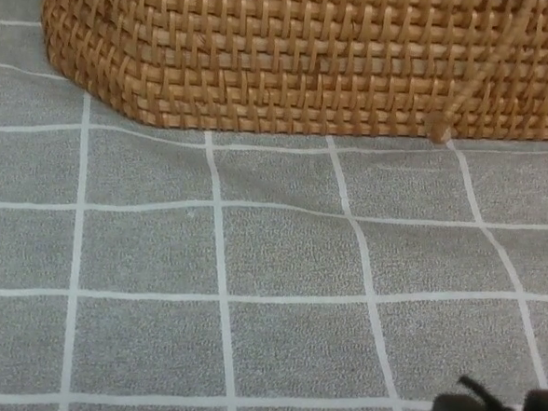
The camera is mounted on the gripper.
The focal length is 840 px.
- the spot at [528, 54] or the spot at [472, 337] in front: the spot at [472, 337]
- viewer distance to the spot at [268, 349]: 262 millimeters
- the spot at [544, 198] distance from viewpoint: 336 millimeters
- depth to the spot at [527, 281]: 300 millimeters
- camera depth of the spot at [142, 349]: 253 millimeters
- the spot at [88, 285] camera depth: 267 millimeters
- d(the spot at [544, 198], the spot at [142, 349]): 170 millimeters
